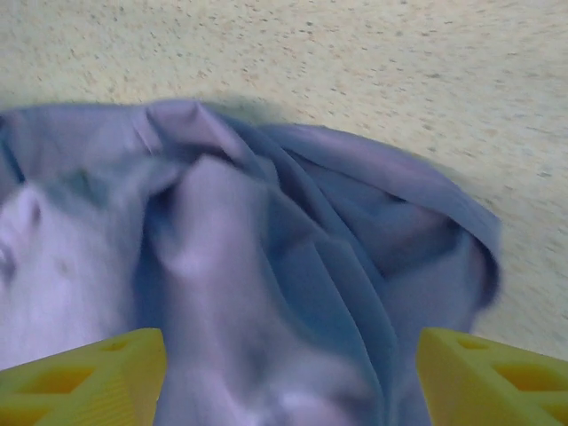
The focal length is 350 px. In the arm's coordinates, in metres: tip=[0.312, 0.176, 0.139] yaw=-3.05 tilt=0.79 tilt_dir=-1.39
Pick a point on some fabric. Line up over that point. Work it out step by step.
Fabric: pixel (290, 253)
Where the gripper would land: (299, 341)
Error right in the image ≈ -0.004 m
Error up in the image ≈ 0.037 m
Image right, in the arm's axes = (cos(yaw), sin(yaw)) = (cos(-3.05), sin(-3.05)) = (-0.996, -0.091)
Image up, in the arm's axes = (-sin(yaw), cos(yaw)) = (0.091, -0.996)
Move = error right × image right + error up × image up = -0.004 × (-0.996, -0.091) + 0.037 × (0.091, -0.996) = (0.007, -0.036) m
Goal = tip + move = (0.312, 0.176) + (0.007, -0.036) = (0.319, 0.140) m
Length of the move = √(0.007² + (-0.036)²) = 0.037 m
Lined up to begin with (within 0.02 m)? 0.037 ≥ 0.02, so no
